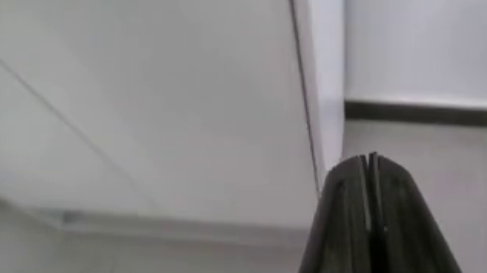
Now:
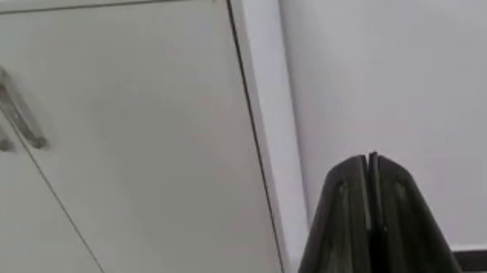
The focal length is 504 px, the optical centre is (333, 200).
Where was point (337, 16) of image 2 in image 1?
out of view
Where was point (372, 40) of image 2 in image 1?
out of view
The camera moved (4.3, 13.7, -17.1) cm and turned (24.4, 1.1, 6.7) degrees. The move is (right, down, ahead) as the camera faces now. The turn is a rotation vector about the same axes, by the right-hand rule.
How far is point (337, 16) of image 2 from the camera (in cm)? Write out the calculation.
Same point in image 1: out of view, so can't triangulate
Depth ≈ 83.2 cm
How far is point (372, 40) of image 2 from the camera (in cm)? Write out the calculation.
Same point in image 1: out of view, so can't triangulate
Depth ≈ 86.6 cm
